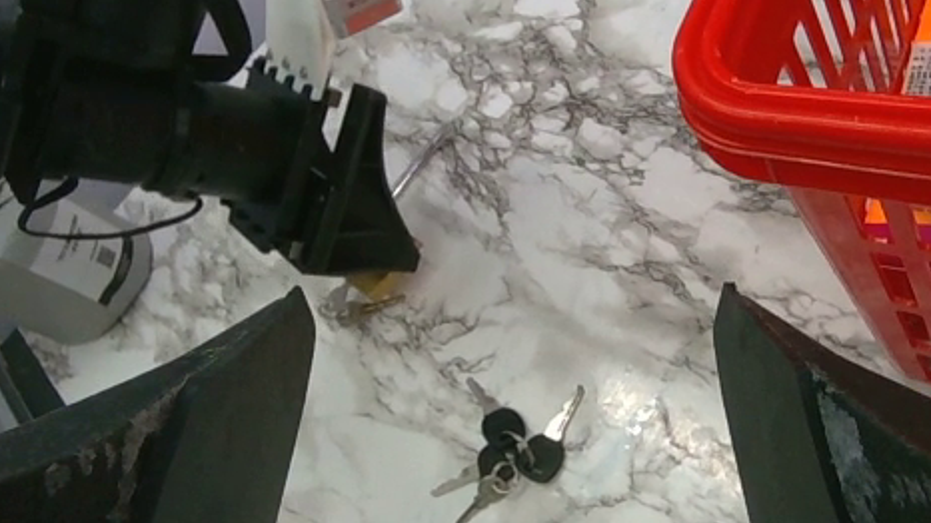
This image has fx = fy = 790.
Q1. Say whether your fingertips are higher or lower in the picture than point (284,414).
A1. higher

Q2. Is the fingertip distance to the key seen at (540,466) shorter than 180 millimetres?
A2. no

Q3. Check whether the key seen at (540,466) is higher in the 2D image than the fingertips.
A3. no

